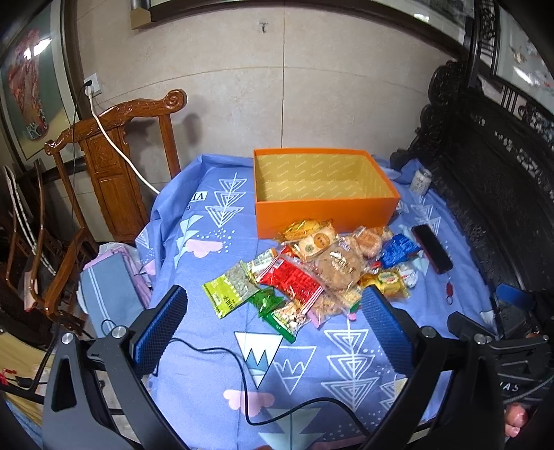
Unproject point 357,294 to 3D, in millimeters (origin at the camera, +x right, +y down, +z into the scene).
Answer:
(151, 121, 352)

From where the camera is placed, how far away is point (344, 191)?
61.9cm

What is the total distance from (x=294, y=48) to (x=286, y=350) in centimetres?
72.1

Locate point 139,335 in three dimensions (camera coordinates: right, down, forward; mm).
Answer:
(-52, 42, 63)

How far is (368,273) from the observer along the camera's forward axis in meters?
0.364

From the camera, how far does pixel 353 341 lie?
34.0 cm

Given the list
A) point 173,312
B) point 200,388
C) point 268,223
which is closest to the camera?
point 173,312

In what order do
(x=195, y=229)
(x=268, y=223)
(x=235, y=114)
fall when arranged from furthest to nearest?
(x=235, y=114)
(x=195, y=229)
(x=268, y=223)

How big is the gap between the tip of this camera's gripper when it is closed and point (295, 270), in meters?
0.265

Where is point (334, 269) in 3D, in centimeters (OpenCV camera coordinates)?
(10.5, 7.3, 35.6)

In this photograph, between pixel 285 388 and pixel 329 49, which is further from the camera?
pixel 329 49

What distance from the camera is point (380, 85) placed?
0.495 m

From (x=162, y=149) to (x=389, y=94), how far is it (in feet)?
2.641

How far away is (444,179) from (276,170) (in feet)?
1.913

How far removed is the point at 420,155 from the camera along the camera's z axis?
58.0cm

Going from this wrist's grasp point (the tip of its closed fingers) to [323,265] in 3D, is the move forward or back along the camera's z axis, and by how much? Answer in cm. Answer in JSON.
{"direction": "forward", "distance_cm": 23.0}

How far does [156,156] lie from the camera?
682mm

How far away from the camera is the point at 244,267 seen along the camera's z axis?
424 millimetres

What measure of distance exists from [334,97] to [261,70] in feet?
0.767

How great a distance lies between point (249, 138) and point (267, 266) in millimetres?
445

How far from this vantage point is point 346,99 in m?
0.547

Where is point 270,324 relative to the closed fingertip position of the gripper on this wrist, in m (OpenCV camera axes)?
(-0.007, 0.141, 0.231)

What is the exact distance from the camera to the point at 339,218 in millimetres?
461

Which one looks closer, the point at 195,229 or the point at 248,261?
the point at 248,261

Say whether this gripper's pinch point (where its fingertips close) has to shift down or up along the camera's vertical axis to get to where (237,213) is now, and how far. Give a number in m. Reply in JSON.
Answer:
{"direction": "up", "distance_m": 0.072}

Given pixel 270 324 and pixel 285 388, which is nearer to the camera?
pixel 285 388

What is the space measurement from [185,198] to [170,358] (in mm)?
439
